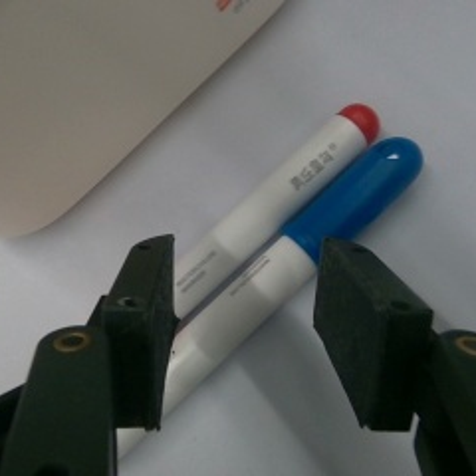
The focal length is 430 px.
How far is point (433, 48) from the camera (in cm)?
14.4
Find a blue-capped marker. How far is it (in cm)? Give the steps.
Location: (371, 183)
Opposite edges: (263, 251), (298, 289)
Size in the image = √((298 − 263)² + (289 − 251)²) = 52 px
Physical size ≈ 1.5 cm
Distance from the camera = focal length × physical size ÷ size in the image = 430 × 1.5 ÷ 52 = 12.4 cm
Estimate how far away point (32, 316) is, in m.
0.149
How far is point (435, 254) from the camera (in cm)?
12.7
